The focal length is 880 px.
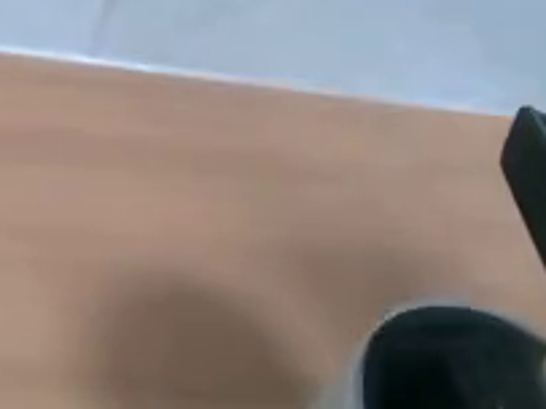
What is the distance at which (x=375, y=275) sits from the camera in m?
0.750

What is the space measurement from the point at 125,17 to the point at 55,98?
0.109 meters

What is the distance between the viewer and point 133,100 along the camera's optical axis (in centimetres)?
77.9

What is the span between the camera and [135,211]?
68.6 centimetres

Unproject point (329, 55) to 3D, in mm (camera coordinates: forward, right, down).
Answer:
(894, 51, -150)

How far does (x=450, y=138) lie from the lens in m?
0.946

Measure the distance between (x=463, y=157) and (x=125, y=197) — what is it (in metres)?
0.393

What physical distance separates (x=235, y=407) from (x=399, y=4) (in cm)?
45.2

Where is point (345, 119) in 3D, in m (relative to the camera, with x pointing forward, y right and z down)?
(0.891, 0.067, -0.085)

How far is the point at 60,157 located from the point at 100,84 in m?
0.114

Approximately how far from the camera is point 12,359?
1.800 ft

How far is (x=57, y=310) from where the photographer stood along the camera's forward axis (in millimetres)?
590

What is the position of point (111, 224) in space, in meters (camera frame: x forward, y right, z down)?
(0.664, -0.126, 0.016)

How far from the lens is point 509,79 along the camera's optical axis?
0.993 metres

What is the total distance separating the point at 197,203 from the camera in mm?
718

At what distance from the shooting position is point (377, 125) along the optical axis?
914 millimetres
